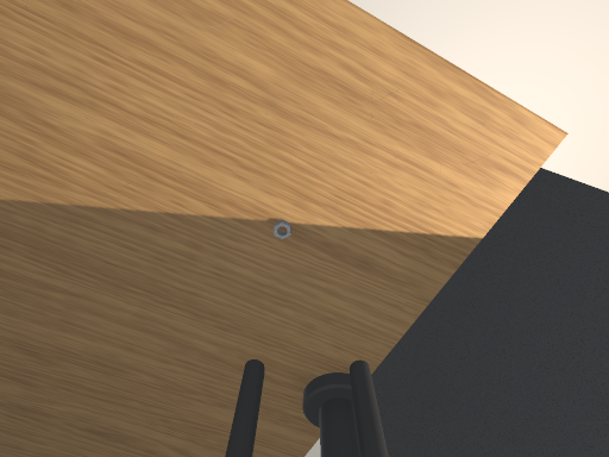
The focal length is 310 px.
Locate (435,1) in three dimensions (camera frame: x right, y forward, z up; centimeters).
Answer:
(31.6, 75.2, 54.4)

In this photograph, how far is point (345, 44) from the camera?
0.25m

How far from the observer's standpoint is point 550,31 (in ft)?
2.54

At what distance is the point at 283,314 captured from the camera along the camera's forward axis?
0.36 metres

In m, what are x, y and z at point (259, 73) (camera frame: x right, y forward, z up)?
(-0.037, 0.257, 0.127)

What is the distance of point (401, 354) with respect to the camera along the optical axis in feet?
2.91

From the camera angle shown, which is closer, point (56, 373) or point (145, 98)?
point (145, 98)

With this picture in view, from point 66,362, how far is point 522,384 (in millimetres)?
705

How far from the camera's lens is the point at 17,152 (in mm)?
286

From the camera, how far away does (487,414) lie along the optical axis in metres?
0.58

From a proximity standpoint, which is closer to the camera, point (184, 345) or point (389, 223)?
point (389, 223)

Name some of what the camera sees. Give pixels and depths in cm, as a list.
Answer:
- nut (282, 233): 31.4 cm

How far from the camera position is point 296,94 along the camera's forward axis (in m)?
0.26

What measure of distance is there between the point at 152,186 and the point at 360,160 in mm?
198

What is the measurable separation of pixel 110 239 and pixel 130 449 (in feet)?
1.18

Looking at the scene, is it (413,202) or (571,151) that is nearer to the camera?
(413,202)

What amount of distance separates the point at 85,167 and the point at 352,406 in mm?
396

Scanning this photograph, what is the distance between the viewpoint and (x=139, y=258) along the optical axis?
13.09 inches
